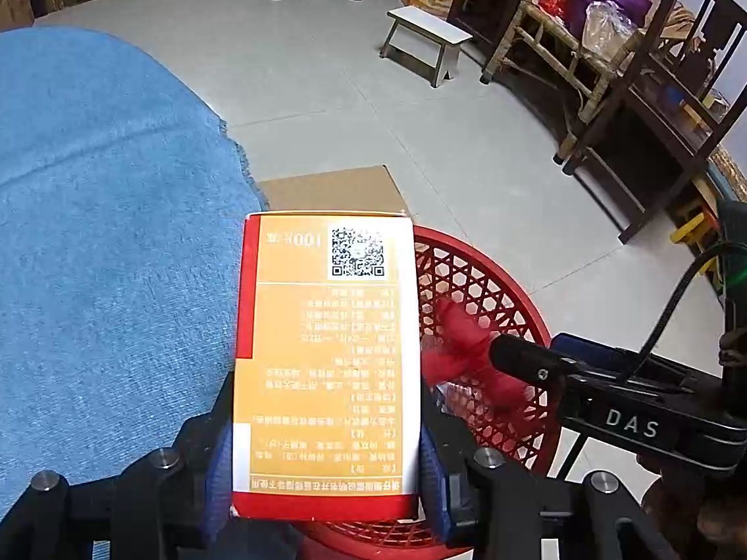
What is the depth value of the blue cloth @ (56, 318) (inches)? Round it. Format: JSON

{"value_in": 7}

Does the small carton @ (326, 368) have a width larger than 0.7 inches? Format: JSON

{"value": true}

